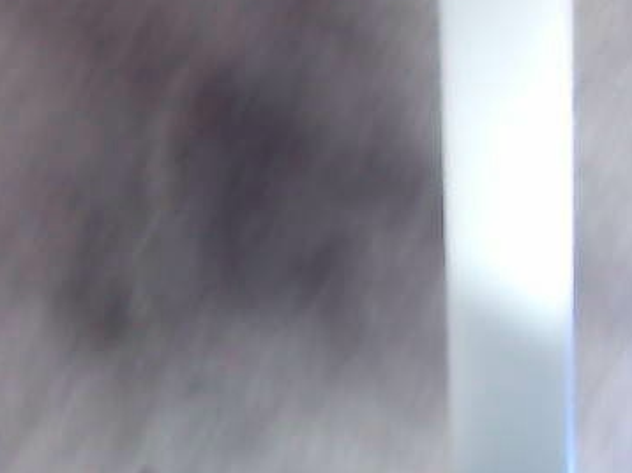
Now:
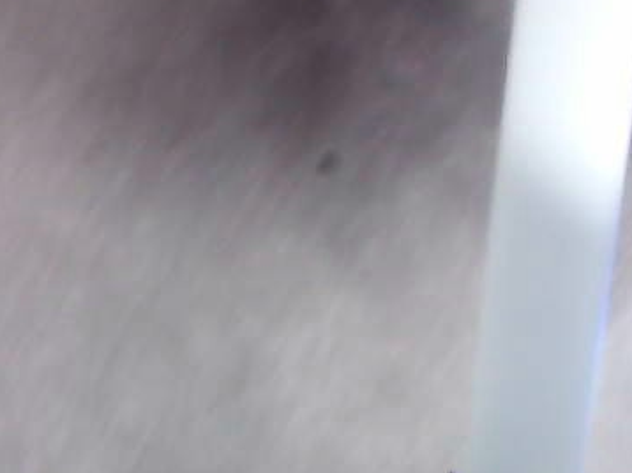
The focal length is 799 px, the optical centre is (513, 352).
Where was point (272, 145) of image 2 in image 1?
out of view
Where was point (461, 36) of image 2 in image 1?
[268, 336]
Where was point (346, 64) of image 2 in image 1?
[152, 381]
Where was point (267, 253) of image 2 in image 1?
out of view
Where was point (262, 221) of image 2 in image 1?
out of view
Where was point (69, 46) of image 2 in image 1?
out of view
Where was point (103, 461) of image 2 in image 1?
out of view
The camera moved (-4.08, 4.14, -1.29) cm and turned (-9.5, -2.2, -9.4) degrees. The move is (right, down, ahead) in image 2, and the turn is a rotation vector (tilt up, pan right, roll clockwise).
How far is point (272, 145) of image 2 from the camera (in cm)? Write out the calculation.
Same point in image 1: out of view, so can't triangulate
Depth ≈ 25.2 cm
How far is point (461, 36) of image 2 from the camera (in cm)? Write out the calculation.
Same point in image 1: (268, 336)
Lens distortion: small
Corrected for the turn = (268, 336) rotated by (9.5, 2.2, 9.4) degrees = (313, 165)
Parallax in x = 313 − 461 = -148 px
Pixels from centre = 313 − 513 = -200 px
Depth = (focal length × move right − pixels from centre × move ahead) / parallax = (799 × (-4.08) − (-200) × (-1.29)) / (-148) = (-3259.92 − 258) / (-148) = -3517.92 / (-148) = 23.8 cm
